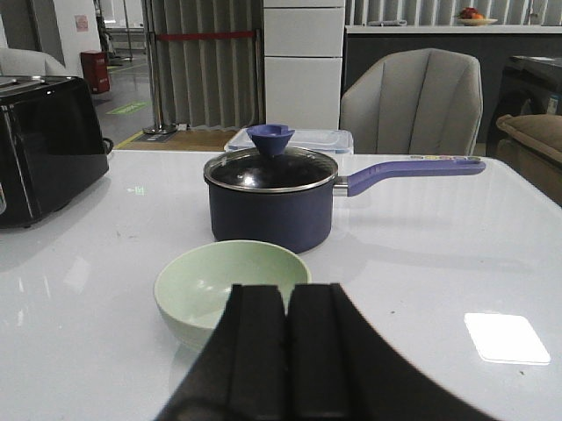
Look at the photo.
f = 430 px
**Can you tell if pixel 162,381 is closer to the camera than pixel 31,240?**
Yes.

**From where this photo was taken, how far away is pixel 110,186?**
746 mm.

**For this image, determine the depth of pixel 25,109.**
567 mm.

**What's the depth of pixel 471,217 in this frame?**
630 mm.

